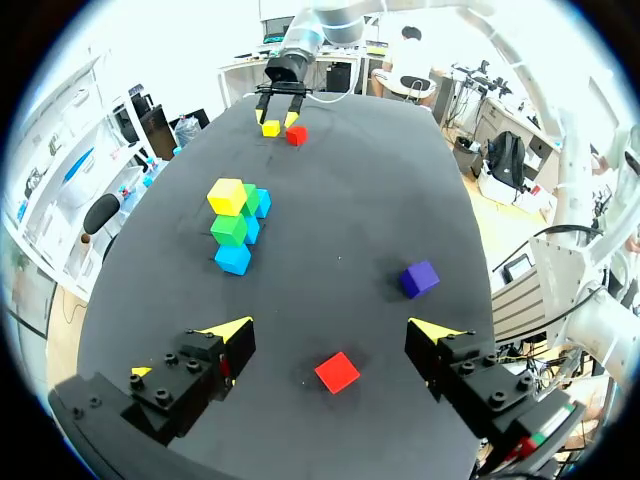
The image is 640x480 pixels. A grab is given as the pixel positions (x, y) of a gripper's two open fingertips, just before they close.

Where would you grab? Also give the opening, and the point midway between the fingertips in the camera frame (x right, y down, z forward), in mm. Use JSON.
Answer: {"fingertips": [[414, 315], [421, 255]], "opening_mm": 79, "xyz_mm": [106, 46, 232]}

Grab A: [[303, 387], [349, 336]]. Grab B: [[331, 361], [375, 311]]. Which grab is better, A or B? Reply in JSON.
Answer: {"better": "A", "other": "finger_hits_object"}

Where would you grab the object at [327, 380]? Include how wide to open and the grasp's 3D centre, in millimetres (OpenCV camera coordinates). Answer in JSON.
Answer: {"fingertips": [[314, 386], [357, 357]], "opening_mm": 52, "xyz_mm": [7, 126, 181]}

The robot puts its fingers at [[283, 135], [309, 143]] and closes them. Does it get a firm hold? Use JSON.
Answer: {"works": true}

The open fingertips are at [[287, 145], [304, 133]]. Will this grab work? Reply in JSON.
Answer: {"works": true}

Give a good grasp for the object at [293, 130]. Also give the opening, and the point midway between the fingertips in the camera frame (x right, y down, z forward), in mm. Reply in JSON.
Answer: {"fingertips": [[282, 140], [311, 137]], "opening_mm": 62, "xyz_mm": [-68, -220, 397]}

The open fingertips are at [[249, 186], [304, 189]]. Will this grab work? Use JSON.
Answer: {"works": false, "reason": "misses"}

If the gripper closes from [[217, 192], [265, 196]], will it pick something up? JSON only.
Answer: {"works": true}

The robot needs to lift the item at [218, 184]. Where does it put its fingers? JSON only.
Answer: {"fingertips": [[201, 214], [264, 188]]}

